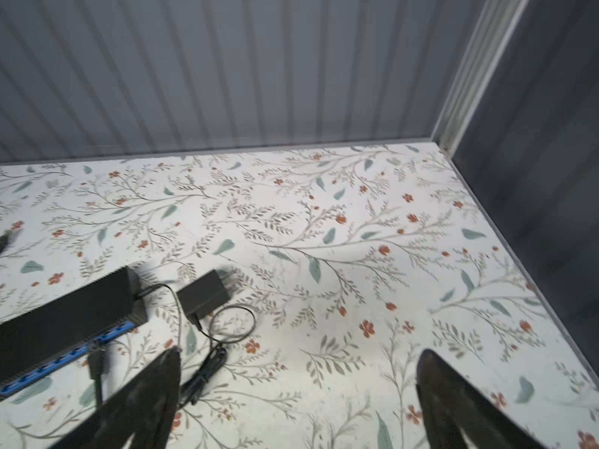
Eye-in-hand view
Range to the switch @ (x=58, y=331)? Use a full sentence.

Measured from the camera, the switch @ (x=58, y=331) is 10.5 inches away.

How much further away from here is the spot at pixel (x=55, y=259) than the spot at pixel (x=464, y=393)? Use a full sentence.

Along the optical axis, the spot at pixel (x=55, y=259) is offset behind the spot at pixel (x=464, y=393) by 11.0 inches.

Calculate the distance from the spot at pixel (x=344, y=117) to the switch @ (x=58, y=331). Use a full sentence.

The distance of the spot at pixel (x=344, y=117) from the switch @ (x=58, y=331) is about 20.0 inches.

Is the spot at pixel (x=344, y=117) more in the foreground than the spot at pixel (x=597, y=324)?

no

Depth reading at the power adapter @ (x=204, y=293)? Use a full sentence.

The power adapter @ (x=204, y=293) has a depth from the camera of 11.3 inches.

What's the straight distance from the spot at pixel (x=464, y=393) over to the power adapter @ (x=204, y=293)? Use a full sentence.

The 3D distance between the spot at pixel (x=464, y=393) and the power adapter @ (x=204, y=293) comes to 10.5 inches.

